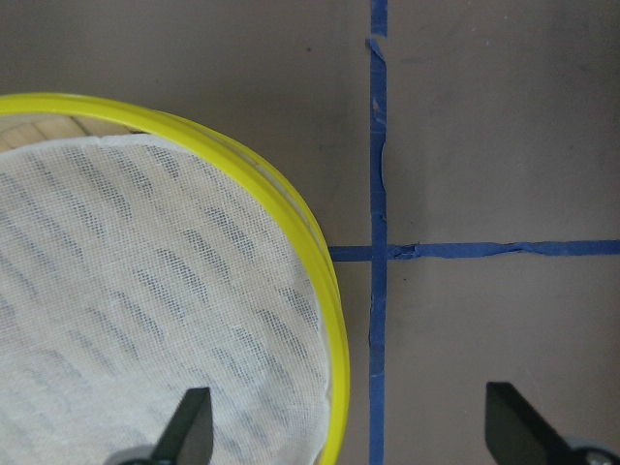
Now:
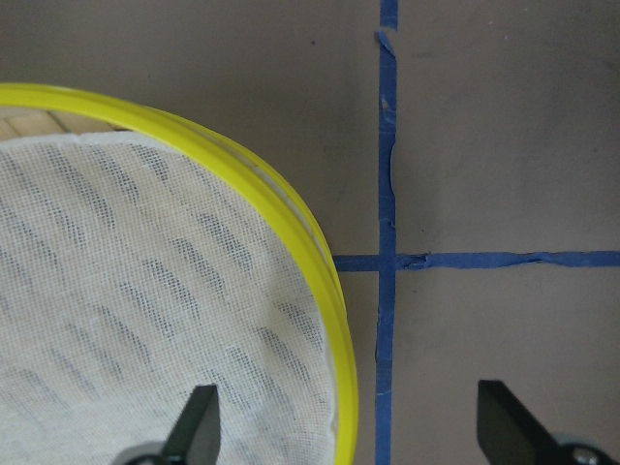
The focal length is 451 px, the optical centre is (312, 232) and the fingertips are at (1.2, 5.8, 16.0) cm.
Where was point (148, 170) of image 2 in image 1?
[161, 169]
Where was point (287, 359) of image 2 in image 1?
[286, 337]
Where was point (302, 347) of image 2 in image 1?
[300, 326]
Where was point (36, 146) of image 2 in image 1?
[62, 148]
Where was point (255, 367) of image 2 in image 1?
[258, 344]
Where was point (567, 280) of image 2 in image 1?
[547, 268]
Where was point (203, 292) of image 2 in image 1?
[211, 277]
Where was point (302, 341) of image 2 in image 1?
[300, 321]
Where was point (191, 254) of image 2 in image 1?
[200, 243]
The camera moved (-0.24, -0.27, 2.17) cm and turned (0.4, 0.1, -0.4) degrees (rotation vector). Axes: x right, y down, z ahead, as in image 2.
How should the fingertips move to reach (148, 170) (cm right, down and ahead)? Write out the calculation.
In image 1: (161, 169)
Lens distortion: small, but there's too little parallax to triangulate reliably
Depth by eye ~ 17.0 cm
Right of the camera = (x - centre x) * depth / focal length = (148 - 312) * 17.0 / 451 = -6.2 cm
Down from the camera = (y - centre y) * depth / focal length = (170 - 232) * 17.0 / 451 = -2.3 cm
From the fingertips = (right, down, depth) - fingertips = (-6.2, -2.3, 17.0) - (1.2, 5.8, 16.0) = (-7.4, -8.1, 1.0) cm
If I closed now, would that point be between the fingertips? no
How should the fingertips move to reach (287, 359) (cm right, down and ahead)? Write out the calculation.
In image 1: (286, 337)
Lens distortion: small
Without the rotation = (286, 337) rotated by (-0.4, -0.1, 0.4) degrees = (284, 340)
Shift in y = 340 - 359 = -19 px
Pixels from centre = 340 - 232 = 108 px
Depth = (focal length * move down - pixels from centre * move ahead) / shift = (451 * (-0.27) - 108 * 2.17) / (-19) = (-121.77 - 234.36) / (-19) = -356.13 / (-19) = 18.7 cm
Right of the camera = (x - centre x) * depth / focal length = (287 - 312) * 18.7 / 451 = -1.0 cm
Down from the camera = (y - centre y) * depth / focal length = (359 - 232) * 18.7 / 451 = 5.3 cm
From the fingertips = (right, down, depth) - fingertips = (-1.0, 5.3, 18.7) - (1.2, 5.8, 16.0) = (-2.2, -0.5, 2.7) cm
If I closed now, would that point be between the fingertips? no
